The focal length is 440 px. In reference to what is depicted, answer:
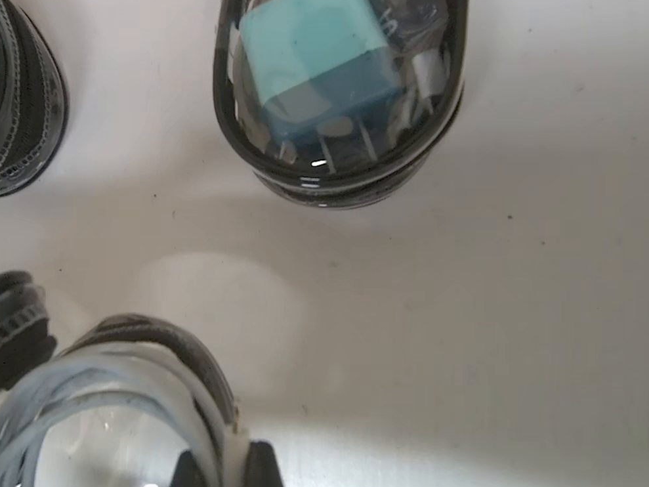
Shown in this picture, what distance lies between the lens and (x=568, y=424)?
156 mm

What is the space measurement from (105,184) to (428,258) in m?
0.130

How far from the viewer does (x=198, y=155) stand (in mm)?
172

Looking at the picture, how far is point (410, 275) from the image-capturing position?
6.41 inches

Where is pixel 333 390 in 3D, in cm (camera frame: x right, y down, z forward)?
(0.2, 4.7, 16.0)

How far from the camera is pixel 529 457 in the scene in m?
0.156

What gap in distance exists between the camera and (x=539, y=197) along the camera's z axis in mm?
163

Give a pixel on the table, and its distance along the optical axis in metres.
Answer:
(527, 316), 0.160 metres

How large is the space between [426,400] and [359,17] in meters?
0.115

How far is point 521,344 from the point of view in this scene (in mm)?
159

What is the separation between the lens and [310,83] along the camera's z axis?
136 mm

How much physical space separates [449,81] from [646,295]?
8.4 centimetres

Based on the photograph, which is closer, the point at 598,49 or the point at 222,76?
the point at 222,76

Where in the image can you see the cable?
(8, 453)

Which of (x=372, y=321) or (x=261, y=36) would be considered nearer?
(x=261, y=36)

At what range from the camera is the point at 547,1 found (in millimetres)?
170

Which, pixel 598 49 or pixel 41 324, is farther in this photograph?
pixel 598 49

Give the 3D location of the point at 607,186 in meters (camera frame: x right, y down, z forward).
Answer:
(0.084, -0.017, 0.163)
